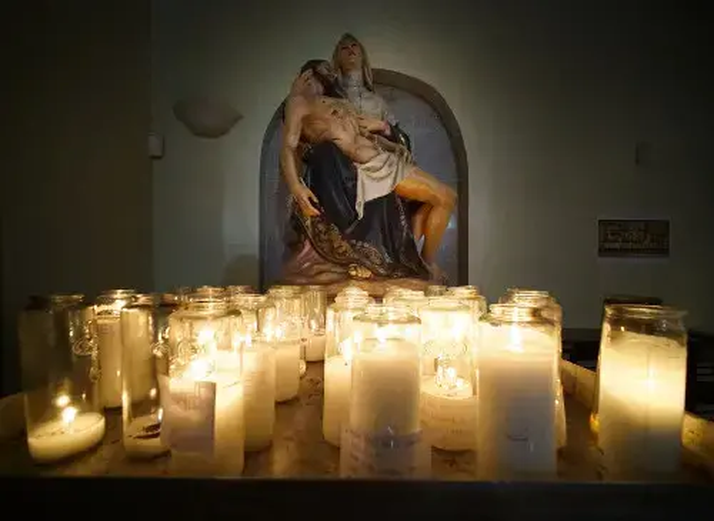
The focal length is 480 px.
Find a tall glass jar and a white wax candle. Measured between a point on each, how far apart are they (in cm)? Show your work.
Tall glass jar: at (203, 388), depth ~ 56.9 cm
White wax candle: at (516, 404), depth ~ 56.1 cm
Offset in the image plane ~ 36.9 cm
Depth offset = 56.9 - 56.1 = 0.8 cm
Total distance = sqrt(offset in the image plane**2 + depth offset**2) = sqrt(36.9**2 + 0.8**2) = 36.9 cm
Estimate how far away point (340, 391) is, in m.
0.659
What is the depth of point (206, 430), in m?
0.567
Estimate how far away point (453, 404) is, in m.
0.627
